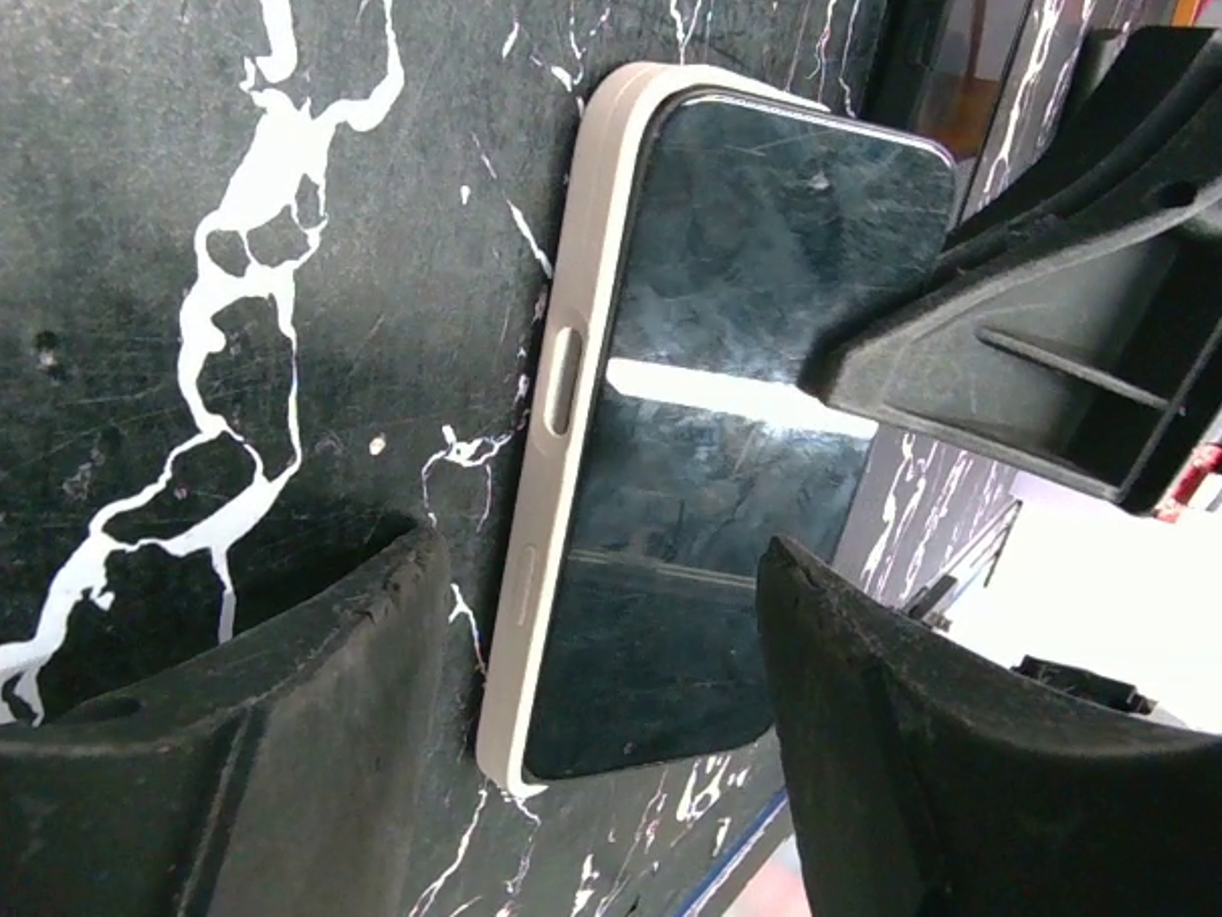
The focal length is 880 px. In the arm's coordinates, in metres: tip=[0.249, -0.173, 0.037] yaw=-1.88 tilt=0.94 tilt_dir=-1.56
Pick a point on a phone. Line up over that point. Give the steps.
Phone: pixel (756, 219)
Where the gripper would land: (532, 509)
Offset right in the image ≈ 0.046 m
Offset up in the image ≈ 0.044 m
Image right, in the arm's axes = (cos(yaw), sin(yaw)) = (cos(-1.88), sin(-1.88)) = (-0.304, -0.953)
Image up, in the arm's axes = (-sin(yaw), cos(yaw)) = (0.953, -0.304)
Move = offset right · image right + offset up · image up = 0.046 · (-0.304, -0.953) + 0.044 · (0.953, -0.304) = (0.028, -0.057) m
Goal = tip + move = (0.249, -0.173) + (0.028, -0.057) = (0.277, -0.230) m
Distance to move = √(0.028² + (-0.057)²) = 0.064 m
Already lined up (within 0.02 m)? 0.064 ≥ 0.02, so no
